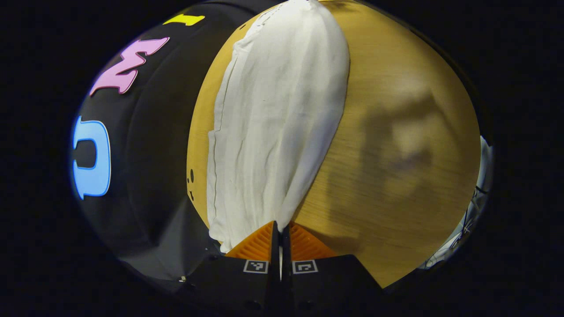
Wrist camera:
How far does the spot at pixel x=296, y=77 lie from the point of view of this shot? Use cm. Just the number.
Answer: 12.8
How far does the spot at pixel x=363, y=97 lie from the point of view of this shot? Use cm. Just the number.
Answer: 8.7
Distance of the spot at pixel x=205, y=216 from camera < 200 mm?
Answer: no
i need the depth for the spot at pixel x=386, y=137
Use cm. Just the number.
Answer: 7.9
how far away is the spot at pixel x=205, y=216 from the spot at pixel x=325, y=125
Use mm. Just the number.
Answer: 445
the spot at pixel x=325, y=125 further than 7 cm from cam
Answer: yes
